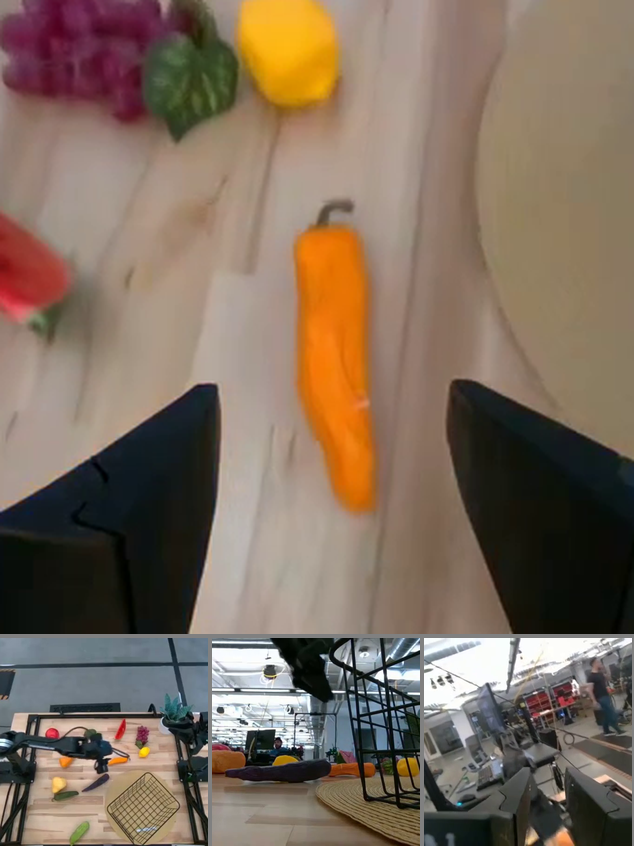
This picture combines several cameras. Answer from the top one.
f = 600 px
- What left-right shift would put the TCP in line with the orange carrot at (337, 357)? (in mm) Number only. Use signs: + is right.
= 15
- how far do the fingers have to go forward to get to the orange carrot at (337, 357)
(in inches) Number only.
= 5.4
